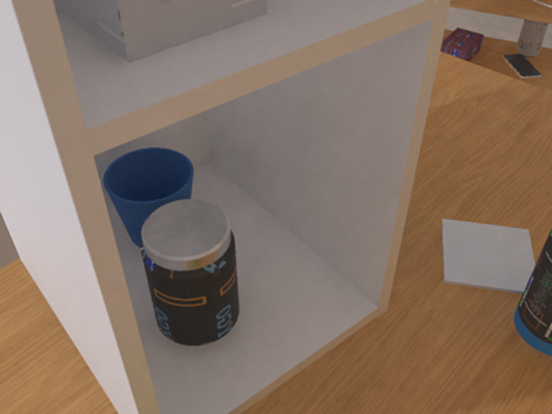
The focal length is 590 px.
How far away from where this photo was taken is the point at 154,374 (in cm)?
49.5

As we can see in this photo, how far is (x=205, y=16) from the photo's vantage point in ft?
0.999

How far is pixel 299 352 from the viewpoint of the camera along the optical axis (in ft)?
1.680

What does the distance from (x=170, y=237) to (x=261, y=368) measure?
0.462 ft

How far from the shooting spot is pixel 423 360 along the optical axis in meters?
0.522

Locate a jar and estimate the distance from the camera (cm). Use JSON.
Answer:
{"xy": [191, 271], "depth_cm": 45.2}

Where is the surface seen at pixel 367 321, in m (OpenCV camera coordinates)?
(0.086, 0.107, 0.550)

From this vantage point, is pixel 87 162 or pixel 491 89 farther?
pixel 491 89

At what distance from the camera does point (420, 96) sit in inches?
15.63

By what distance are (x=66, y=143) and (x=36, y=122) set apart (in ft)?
0.069

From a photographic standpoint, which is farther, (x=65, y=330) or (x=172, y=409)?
(x=65, y=330)

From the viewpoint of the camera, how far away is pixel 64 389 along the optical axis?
1.642ft

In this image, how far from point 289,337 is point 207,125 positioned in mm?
276

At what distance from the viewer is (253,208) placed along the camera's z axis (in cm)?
65.2

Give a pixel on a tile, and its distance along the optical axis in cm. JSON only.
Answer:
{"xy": [486, 256], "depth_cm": 61.1}

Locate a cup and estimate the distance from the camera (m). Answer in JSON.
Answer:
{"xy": [147, 184], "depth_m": 0.624}

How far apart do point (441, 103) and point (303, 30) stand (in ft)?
1.869

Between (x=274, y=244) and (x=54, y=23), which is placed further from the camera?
(x=274, y=244)

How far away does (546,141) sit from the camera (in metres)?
0.771

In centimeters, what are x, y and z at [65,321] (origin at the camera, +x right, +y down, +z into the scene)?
(-18.6, 10.1, 51.6)
